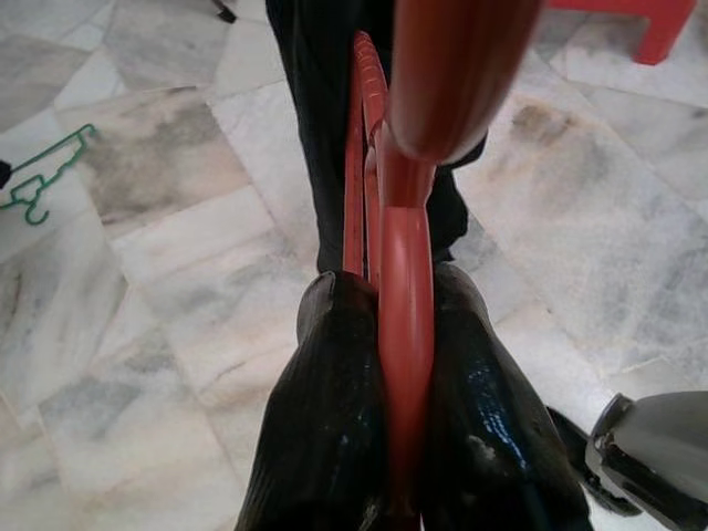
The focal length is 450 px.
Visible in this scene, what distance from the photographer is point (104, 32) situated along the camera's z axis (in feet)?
3.341

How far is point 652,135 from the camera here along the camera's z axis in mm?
845

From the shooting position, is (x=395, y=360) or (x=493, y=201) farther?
(x=493, y=201)

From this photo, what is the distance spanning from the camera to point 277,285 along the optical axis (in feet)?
2.630

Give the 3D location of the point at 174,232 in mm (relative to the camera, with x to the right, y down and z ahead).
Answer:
(-357, -60, 853)

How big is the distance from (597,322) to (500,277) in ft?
0.555

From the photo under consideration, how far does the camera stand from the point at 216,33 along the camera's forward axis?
38.80 inches

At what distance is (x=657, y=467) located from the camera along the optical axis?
0.306 metres

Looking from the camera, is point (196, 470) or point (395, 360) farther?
point (196, 470)

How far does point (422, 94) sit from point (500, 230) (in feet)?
2.627

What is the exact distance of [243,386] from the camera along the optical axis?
750mm

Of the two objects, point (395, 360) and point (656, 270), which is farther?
point (656, 270)

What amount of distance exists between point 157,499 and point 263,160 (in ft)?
2.036

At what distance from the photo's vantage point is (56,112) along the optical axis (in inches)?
37.94

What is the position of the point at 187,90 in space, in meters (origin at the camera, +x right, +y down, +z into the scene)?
(-0.369, -0.371, 0.947)

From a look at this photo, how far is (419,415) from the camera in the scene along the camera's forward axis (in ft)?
0.198

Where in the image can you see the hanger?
(406,321)

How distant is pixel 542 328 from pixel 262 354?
0.470 meters
